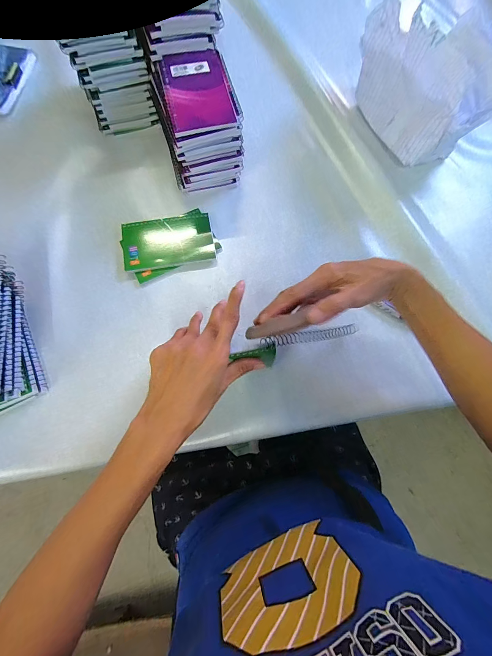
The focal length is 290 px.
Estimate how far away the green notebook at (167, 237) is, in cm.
43.0
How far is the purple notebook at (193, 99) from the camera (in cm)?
38.1
